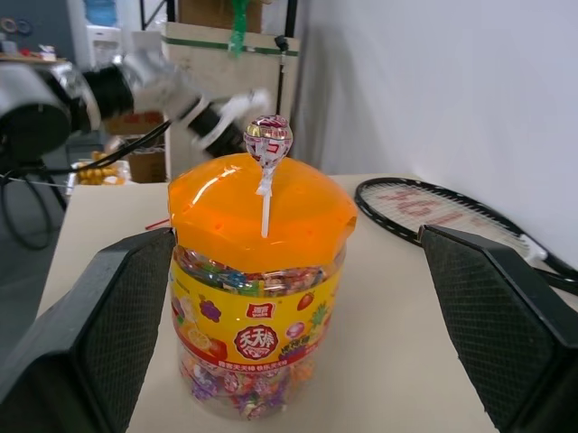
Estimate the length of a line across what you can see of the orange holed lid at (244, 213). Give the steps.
True size ≈ 13.6 cm
Edges: (170, 213), (356, 213)
Size in the image = 356 − 170 = 186 px
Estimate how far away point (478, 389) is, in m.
0.074
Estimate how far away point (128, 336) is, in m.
0.069
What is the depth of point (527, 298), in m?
0.063
